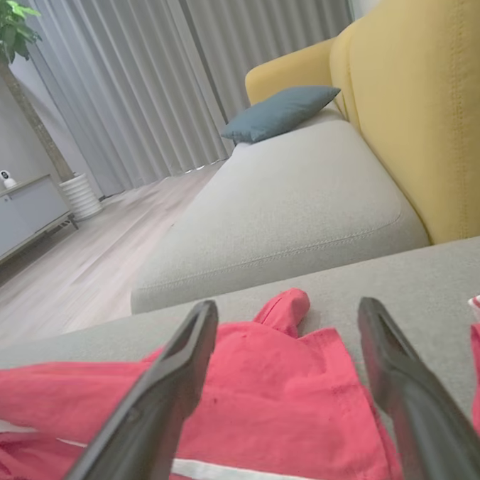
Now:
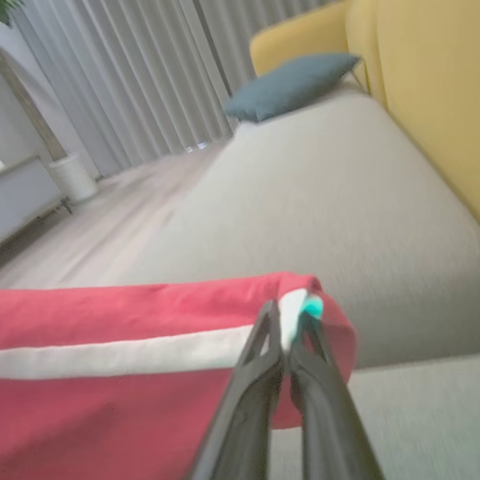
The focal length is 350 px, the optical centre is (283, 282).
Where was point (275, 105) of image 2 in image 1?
[267, 128]
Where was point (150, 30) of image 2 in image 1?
[154, 64]
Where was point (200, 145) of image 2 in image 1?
[198, 167]
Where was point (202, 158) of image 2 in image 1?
[200, 178]
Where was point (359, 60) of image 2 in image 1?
[339, 91]
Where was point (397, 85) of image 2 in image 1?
[364, 110]
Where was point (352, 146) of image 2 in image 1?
[325, 155]
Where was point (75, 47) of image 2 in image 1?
[84, 79]
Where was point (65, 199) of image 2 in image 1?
[71, 216]
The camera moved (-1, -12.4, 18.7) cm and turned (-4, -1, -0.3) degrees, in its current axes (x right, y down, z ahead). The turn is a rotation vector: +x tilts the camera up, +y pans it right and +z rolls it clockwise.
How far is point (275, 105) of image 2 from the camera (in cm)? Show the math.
Match in image 1: (267, 128)
Lens distortion: small
Without the rotation = (267, 128) rotated by (4, 1, 0.3) degrees = (274, 98)
Disparity in y = 98 − 105 = -7 px, too small to triangulate
Depth by eye ≈ 128.3 cm
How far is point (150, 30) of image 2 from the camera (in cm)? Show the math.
Match in image 1: (154, 64)
Lens distortion: too large to triangulate
Depth by eye ≈ 295.0 cm
